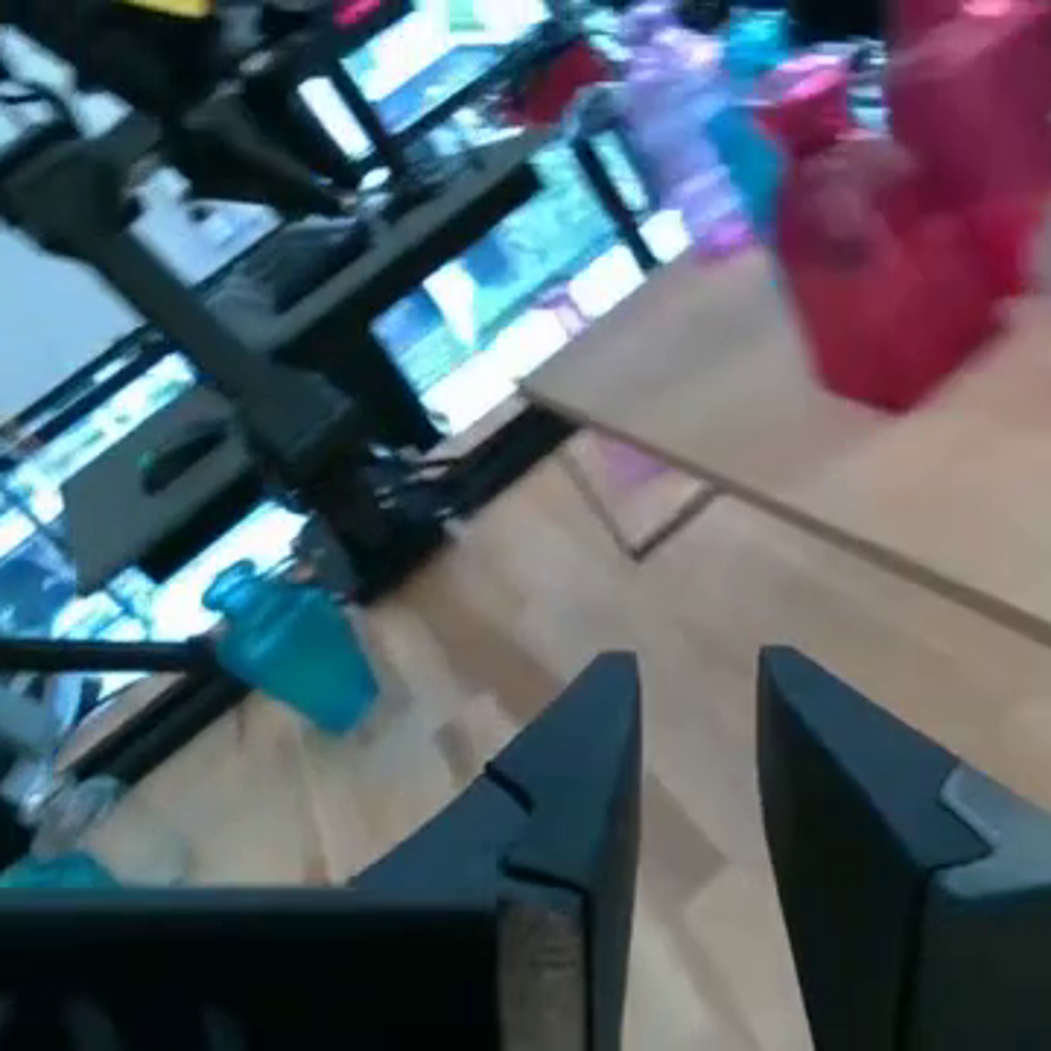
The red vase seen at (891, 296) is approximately 5.1 centimeters in width.
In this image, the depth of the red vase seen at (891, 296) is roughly 30.7 centimeters.
